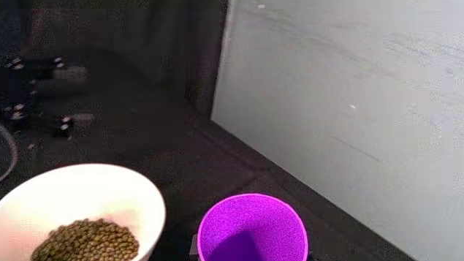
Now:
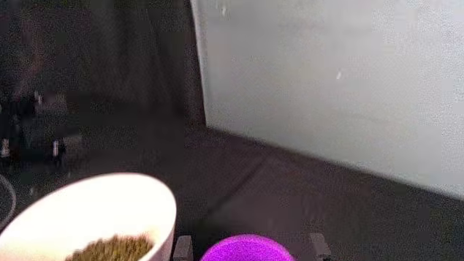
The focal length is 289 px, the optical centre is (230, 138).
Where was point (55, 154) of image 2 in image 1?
[62, 128]
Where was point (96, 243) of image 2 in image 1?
[81, 223]
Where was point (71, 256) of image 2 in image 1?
[56, 231]
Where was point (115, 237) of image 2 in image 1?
[101, 221]
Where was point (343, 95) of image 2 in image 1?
[351, 126]
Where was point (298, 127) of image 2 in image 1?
[298, 141]
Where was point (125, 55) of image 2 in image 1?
[151, 23]
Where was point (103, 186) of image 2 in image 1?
[101, 173]
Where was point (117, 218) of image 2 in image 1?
[106, 205]
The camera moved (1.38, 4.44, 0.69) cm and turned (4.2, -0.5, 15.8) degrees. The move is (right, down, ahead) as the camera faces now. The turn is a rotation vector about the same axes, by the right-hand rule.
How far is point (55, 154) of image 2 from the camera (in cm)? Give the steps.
Match in image 1: (62, 128)
Lens distortion: small
Corrected for the turn = (62, 128) rotated by (-4.2, 0.5, -15.8) degrees = (71, 195)
Shift in y = 195 − 154 = 41 px
Pixels from centre = 195 − 138 = 57 px
Depth = (focal length × move down − pixels from centre × move ahead) ÷ shift = (289 × 4.44 − 57 × 0.69) ÷ 41 = (1283.16 − 39.33) ÷ 41 = 1243.83 ÷ 41 = 30.3 cm
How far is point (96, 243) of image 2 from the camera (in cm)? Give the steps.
Match in image 1: (81, 223)
Lens distortion: small
Corrected for the turn = (81, 223) rotated by (-4.2, 0.5, -15.8) degrees = (112, 284)
Shift in y = 284 − 243 = 41 px
Pixels from centre = 284 − 138 = 146 px
Depth = (focal length × move down − pixels from centre × move ahead) ÷ shift = (289 × 4.44 − 146 × 0.69) ÷ 41 = (1283.16 − 100.74) ÷ 41 = 1182.42 ÷ 41 = 28.8 cm
